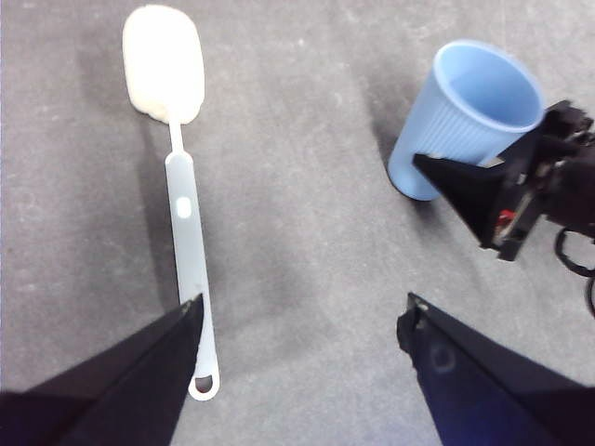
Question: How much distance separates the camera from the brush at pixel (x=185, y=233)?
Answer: 28.4 cm

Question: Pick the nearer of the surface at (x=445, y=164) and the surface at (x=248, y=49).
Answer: the surface at (x=445, y=164)

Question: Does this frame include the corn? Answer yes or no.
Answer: no

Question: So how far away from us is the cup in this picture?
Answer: 27.6 cm

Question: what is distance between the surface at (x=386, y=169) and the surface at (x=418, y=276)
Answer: 10.1 cm

